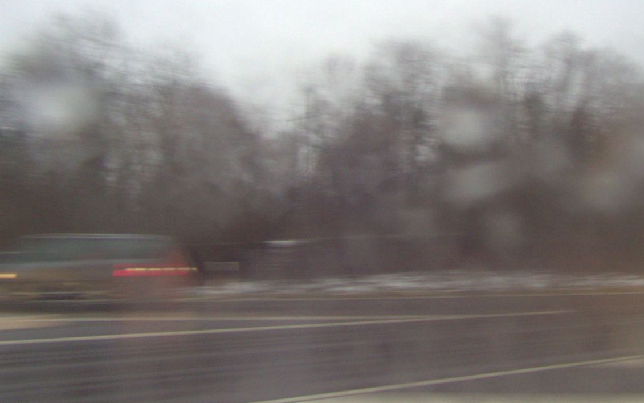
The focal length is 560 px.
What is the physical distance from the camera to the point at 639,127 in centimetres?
2548

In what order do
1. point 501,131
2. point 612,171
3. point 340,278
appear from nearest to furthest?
point 340,278, point 501,131, point 612,171

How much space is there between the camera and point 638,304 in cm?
2424

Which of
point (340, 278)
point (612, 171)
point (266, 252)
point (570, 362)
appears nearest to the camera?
point (570, 362)

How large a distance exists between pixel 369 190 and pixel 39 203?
12.4 metres

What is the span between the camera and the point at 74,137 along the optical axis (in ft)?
87.8

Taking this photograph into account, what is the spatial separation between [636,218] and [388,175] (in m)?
11.9

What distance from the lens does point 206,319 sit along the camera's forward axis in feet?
33.6

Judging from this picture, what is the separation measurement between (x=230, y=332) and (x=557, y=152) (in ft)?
66.4

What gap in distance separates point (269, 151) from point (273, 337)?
1363 centimetres

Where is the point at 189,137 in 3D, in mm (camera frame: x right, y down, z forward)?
(-4801, -2228, 20913)

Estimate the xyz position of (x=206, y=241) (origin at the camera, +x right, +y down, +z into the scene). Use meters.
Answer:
(-4.28, 1.45, 20.94)

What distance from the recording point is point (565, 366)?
6.62 m

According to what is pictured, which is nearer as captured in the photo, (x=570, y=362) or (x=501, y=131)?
(x=570, y=362)

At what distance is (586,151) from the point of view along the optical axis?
25.6m

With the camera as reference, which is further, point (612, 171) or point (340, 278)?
point (612, 171)

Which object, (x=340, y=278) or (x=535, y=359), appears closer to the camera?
(x=535, y=359)

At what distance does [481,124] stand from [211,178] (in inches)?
427

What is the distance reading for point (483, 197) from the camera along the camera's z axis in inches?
884

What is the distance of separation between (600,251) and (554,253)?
2778 millimetres

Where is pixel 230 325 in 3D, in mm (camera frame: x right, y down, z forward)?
(-1547, 2018, 9488)

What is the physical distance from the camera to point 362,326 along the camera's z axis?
394 inches

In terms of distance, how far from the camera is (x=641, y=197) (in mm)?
24599
